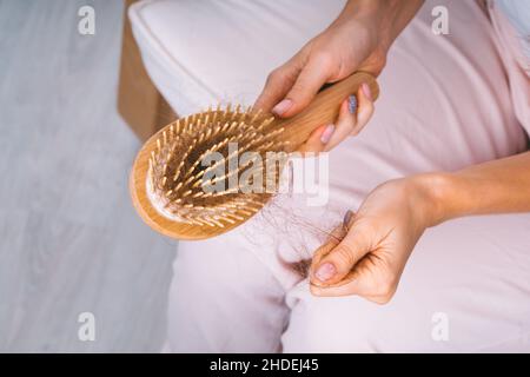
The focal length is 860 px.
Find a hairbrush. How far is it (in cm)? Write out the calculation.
Position in the image: (214, 133)
Opposite edges: (137, 211), (372, 77)
Size in the image = √((372 - 137)² + (211 - 77)²) = 271 px
True size ≈ 22.0 cm
Distance from the camera = focal length · true size / size in the image = 860 · 22.0 / 271 = 69.8 cm
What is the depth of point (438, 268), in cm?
84.1
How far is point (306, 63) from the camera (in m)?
0.839
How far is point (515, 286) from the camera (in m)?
0.834
